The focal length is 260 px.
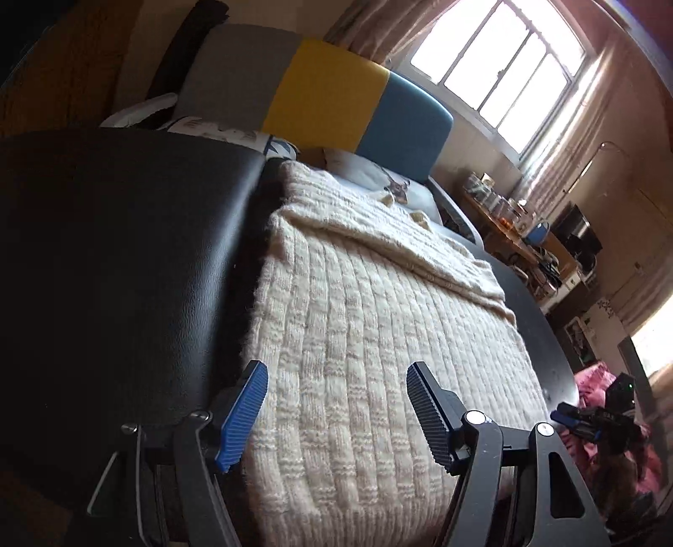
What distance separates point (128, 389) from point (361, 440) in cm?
16.2

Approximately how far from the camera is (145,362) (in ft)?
0.45

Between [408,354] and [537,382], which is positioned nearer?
[408,354]

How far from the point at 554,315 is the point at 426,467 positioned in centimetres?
291.2

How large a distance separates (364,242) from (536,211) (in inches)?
68.31

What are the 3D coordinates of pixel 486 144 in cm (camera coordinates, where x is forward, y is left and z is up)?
(121.8, -94.9, 93.6)

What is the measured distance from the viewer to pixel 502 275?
624 millimetres

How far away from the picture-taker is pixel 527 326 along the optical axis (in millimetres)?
491

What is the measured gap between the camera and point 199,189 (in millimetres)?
281

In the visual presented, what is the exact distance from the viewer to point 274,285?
20.6 cm

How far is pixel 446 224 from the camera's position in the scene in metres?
1.00

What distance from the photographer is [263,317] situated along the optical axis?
0.18 metres

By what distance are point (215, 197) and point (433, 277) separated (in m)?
0.32

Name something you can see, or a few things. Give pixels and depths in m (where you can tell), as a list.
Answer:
- cream knitted sweater (370,320): 0.234 m
- bright window (501,67)
- black padded worktop (126,261): 0.173 m
- bed headboard (337,101): 0.787 m

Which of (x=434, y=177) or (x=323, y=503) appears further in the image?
(x=434, y=177)

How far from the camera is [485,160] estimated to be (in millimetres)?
1291

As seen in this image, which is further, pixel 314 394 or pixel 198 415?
pixel 314 394

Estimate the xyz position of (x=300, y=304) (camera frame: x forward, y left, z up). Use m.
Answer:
(0.209, 0.028, -0.009)
